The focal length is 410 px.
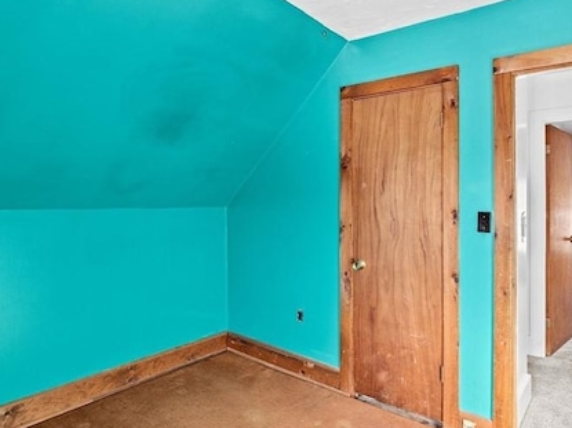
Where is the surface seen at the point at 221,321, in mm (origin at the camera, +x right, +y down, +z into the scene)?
(-557, 931, 3631)

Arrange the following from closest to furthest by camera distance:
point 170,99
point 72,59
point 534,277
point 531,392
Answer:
1. point 72,59
2. point 170,99
3. point 531,392
4. point 534,277

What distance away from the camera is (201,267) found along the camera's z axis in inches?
137

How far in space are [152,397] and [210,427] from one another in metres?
0.59

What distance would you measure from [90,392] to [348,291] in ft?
5.98

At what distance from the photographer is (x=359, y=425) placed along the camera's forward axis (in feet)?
7.87

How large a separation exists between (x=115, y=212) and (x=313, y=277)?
4.85 ft

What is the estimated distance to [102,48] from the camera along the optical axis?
1.88 meters

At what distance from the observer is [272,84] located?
2.64 metres

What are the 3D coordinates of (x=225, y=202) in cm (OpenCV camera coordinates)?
(-52, -10, 360)

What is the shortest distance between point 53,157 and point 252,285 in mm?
1767

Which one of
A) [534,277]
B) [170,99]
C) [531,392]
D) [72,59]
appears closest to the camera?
[72,59]

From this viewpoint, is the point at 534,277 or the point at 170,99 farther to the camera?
the point at 534,277

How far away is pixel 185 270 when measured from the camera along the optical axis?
132 inches

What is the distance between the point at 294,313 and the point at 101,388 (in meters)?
1.39

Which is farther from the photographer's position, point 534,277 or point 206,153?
point 534,277

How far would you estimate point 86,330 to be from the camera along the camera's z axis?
2802 mm

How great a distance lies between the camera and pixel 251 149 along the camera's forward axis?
311 centimetres

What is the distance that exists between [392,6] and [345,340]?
82.0 inches

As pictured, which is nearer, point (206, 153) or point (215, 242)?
point (206, 153)

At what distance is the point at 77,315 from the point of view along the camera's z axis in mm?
2764

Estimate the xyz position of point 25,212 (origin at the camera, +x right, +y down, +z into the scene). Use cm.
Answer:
(-155, -1, 252)

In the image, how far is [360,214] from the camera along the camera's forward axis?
2659mm
